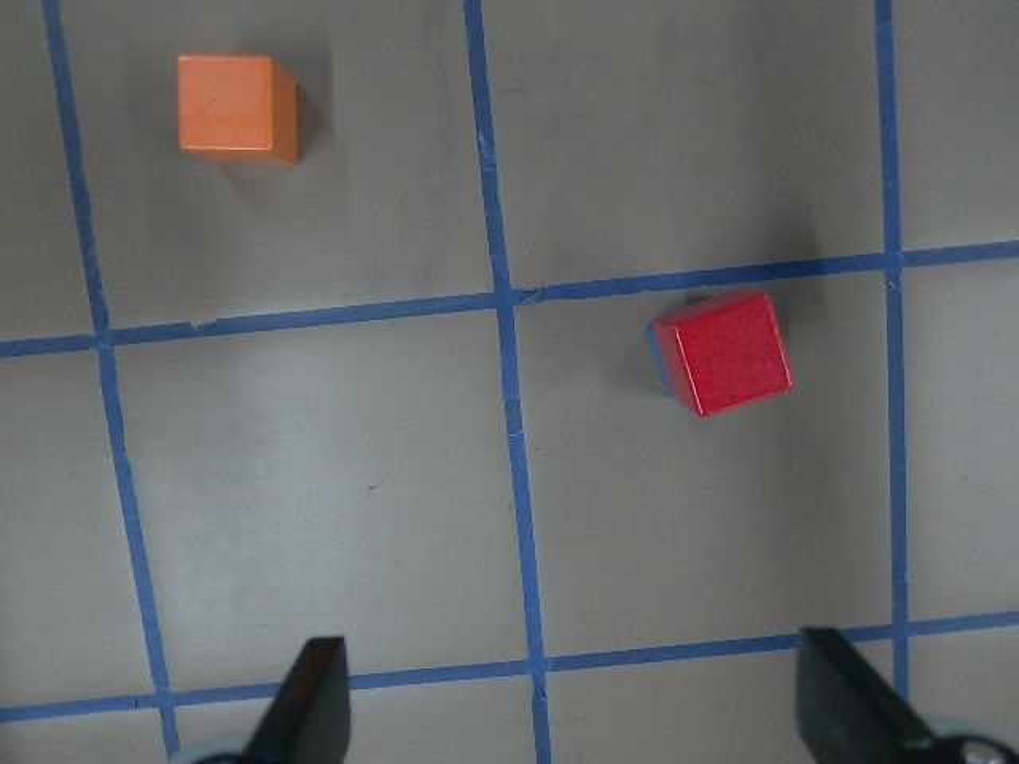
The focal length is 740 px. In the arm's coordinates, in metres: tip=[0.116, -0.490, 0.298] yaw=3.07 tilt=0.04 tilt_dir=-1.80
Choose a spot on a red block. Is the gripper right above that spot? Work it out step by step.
Red block: pixel (720, 346)
Going straight down, the gripper lands at: (530, 440)
Offset right in the picture: about 0.091 m
Offset up in the picture: about 0.059 m
Picture right, in the arm's axes = (cos(yaw), sin(yaw)) = (cos(3.07), sin(3.07)) = (-0.997, 0.072)
Picture up, in the arm's axes = (-sin(yaw), cos(yaw)) = (-0.072, -0.997)
Move = offset right * picture right + offset up * picture up = 0.091 * (-0.997, 0.072) + 0.059 * (-0.072, -0.997) = (-0.095, -0.052) m
Goal = tip + move = (0.116, -0.490) + (-0.095, -0.052) = (0.021, -0.542) m
Length of the move = sqrt((-0.095)^2 + (-0.052)^2) = 0.108 m
Lined up (within 0.02 m)? 0.108 >= 0.02, so no
